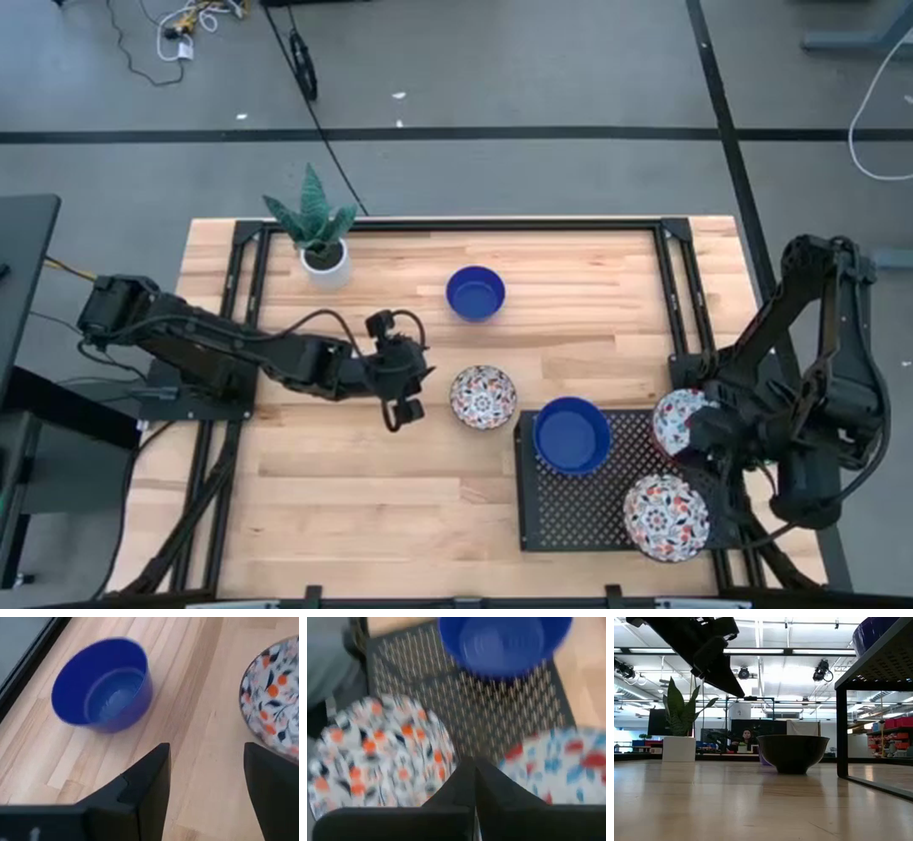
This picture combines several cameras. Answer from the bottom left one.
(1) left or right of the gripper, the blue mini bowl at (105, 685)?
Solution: left
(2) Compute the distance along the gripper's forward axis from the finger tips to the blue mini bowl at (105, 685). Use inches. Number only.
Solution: 9.2
